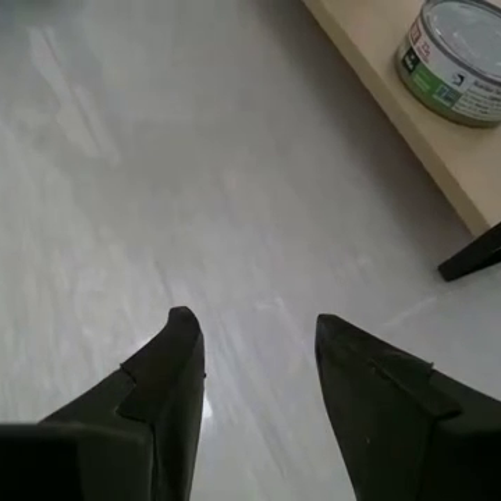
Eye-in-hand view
The fingertips will meet the silver-topped tin @ x=475, y=41 after a gripper-frame move of 13.6cm to the right, 8.0cm up and 19.5cm forward.
